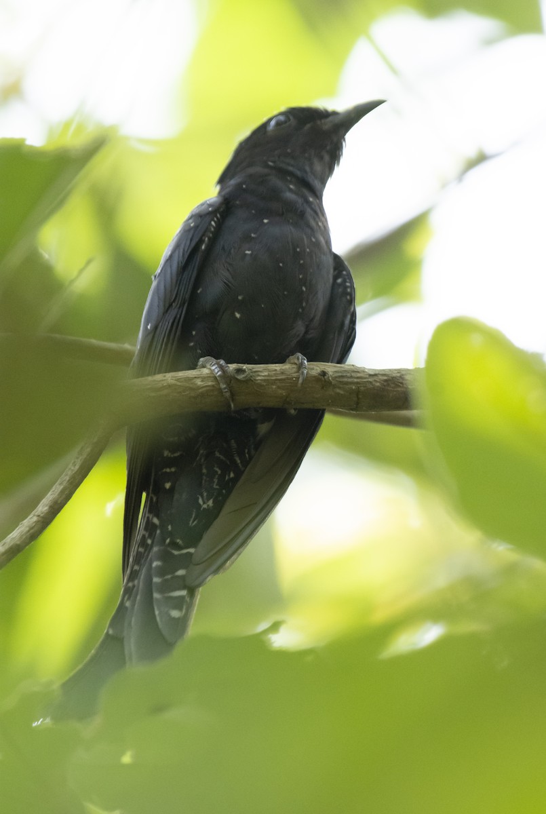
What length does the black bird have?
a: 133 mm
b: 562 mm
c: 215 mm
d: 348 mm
c: 215 mm
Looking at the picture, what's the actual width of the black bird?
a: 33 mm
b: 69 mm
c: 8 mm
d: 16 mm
b: 69 mm
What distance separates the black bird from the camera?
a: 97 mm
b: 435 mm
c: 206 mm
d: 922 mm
b: 435 mm
